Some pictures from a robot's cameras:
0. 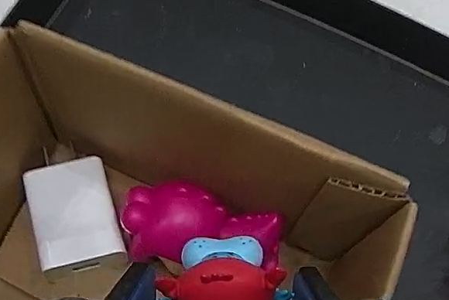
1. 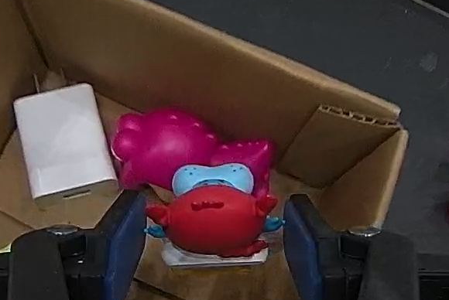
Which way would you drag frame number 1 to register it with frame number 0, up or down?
down
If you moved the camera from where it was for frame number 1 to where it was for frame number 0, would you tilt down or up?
up
